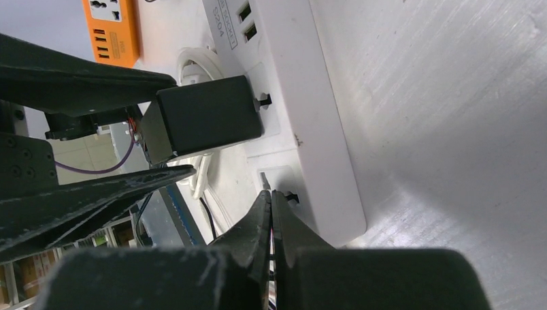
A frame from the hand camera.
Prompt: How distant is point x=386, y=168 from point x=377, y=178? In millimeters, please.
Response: 7 mm

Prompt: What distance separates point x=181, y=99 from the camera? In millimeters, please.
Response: 135 mm

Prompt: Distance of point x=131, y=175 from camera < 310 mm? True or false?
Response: true

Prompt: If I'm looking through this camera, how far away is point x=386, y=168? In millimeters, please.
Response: 126 mm

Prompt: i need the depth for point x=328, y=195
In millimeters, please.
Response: 138 mm

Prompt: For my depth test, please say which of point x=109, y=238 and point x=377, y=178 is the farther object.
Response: point x=109, y=238

